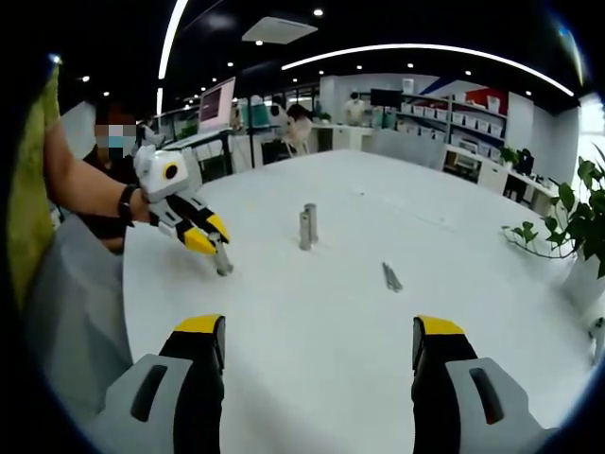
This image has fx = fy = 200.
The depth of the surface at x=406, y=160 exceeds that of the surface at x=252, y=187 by 40.2 centimeters.
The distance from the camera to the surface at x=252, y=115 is 169.9 centimeters.
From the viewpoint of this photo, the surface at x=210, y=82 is 379.3 centimeters away.
